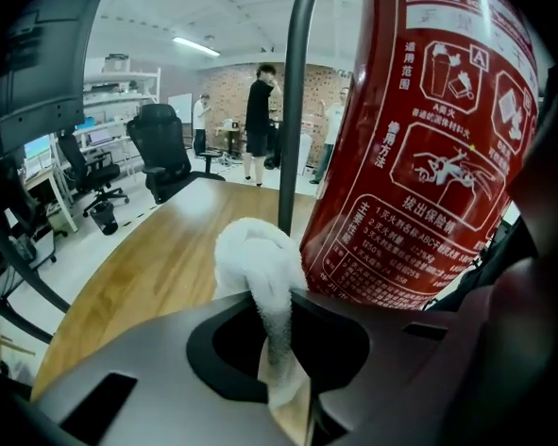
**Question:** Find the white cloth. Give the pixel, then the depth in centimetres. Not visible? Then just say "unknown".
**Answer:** <254, 260>, 9.0 cm

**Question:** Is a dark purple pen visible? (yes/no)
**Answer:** No

